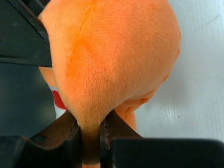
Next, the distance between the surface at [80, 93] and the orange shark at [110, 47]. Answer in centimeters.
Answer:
2.4 cm
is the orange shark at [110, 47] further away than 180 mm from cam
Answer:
nope
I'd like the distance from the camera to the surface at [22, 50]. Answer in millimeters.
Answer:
109 mm
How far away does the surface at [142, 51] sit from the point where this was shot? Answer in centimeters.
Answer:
9.8 cm
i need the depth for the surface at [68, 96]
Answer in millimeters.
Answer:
91 mm
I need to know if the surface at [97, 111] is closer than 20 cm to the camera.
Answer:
yep
